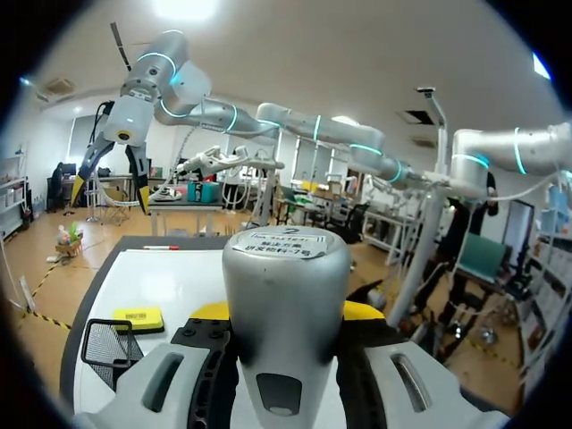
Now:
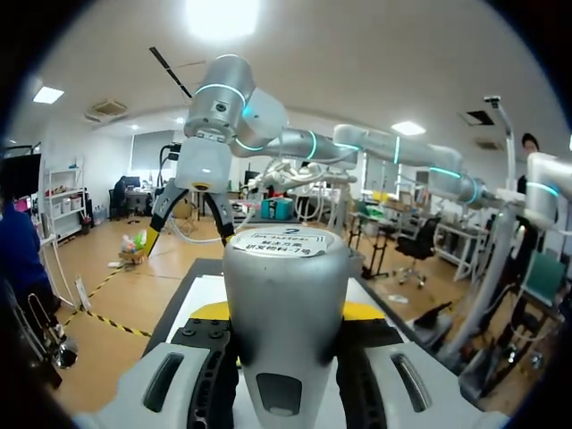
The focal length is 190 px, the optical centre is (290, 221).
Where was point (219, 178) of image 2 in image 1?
[140, 129]
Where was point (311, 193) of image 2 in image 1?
[240, 181]
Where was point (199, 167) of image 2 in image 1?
[125, 117]
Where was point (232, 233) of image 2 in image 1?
[146, 185]
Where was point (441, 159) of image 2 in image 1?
[362, 136]
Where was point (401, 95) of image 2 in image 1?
[341, 89]
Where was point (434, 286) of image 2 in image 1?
[365, 270]
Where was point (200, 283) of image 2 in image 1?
[123, 260]
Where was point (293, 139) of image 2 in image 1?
[215, 111]
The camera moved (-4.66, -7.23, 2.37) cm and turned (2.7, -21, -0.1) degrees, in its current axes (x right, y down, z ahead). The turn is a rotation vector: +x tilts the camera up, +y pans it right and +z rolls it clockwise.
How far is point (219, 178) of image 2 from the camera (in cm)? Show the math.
Match in image 1: (140, 129)
Lens distortion: too large to triangulate
Depth ≈ 24.7 cm
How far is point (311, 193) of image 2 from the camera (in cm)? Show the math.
Match in image 1: (240, 181)
Lens distortion: small
Without the rotation = (240, 181) rotated by (-2.7, 21, 0.1) degrees = (311, 191)
Shift in y = 191 − 193 = -2 px, too small to triangulate
Depth ≈ 478.4 cm
